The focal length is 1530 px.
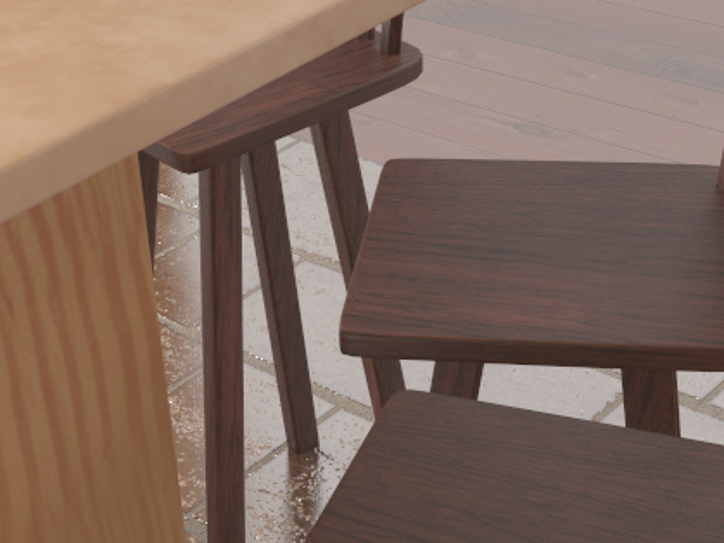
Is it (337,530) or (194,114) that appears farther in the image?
(337,530)

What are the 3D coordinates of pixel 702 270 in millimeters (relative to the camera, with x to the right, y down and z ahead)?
(346, 2, 1639)

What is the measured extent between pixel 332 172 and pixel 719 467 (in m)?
0.97

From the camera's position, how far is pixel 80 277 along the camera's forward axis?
159cm

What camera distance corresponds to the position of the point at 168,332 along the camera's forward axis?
3.15 meters

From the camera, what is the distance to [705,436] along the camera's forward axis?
280 centimetres

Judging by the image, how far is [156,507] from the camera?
181 centimetres

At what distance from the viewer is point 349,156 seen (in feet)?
7.30

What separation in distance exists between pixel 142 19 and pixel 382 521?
46 centimetres

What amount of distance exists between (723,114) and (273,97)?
2.10 metres

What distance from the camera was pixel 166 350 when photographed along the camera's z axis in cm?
310

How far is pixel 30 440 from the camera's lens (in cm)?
160

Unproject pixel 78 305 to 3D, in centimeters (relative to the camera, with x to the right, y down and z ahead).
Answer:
(-30, 3, 160)

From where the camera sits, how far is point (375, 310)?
160 cm

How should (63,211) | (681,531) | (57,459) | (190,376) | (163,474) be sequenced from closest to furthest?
(681,531)
(63,211)
(57,459)
(163,474)
(190,376)

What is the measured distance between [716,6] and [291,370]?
231 centimetres

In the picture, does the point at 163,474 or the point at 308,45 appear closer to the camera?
the point at 308,45

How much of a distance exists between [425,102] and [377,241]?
2.37 meters

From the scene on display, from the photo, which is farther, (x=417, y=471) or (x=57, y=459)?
(x=57, y=459)

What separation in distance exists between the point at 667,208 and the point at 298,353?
1.03 meters

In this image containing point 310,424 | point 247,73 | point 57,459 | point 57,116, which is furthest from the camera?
point 310,424

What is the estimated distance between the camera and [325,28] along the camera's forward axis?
123cm

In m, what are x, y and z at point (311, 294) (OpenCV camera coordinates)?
(-0.11, 0.05, 3.26)
